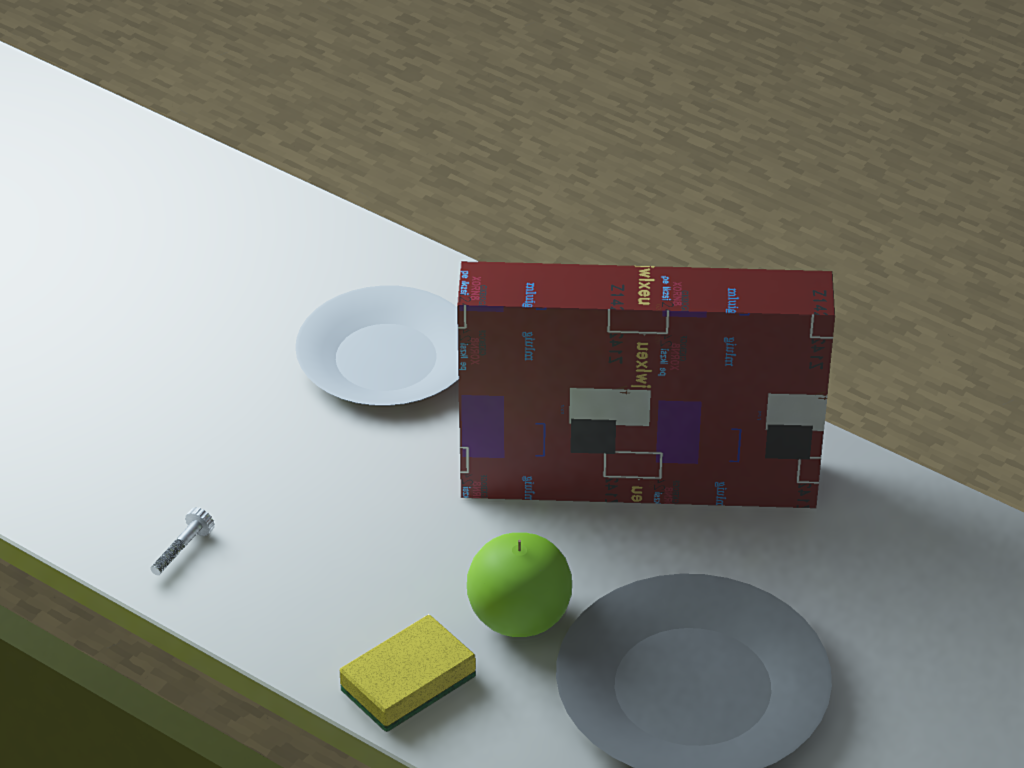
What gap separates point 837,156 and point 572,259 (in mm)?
429

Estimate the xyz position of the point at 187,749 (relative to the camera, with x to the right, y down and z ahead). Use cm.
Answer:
(-18.4, 20.8, 163.0)

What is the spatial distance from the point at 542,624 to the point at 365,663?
0.139 meters

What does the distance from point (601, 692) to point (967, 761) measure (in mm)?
278

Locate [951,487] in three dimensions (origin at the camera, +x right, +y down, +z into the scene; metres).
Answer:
(0.360, 0.085, 2.347)

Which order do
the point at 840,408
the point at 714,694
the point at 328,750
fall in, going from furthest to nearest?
the point at 840,408, the point at 328,750, the point at 714,694

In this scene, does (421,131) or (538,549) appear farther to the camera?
(421,131)

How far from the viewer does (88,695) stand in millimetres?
1664

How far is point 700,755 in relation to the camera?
2125mm

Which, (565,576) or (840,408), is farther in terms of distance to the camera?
(840,408)

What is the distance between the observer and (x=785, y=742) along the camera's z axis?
212.6cm

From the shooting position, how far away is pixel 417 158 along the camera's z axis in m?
3.951

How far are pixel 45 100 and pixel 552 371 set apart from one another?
73.8 cm

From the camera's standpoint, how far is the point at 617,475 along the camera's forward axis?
7.590ft

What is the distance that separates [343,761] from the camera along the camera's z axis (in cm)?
315.5

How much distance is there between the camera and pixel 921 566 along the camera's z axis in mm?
2281

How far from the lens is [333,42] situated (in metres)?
4.153
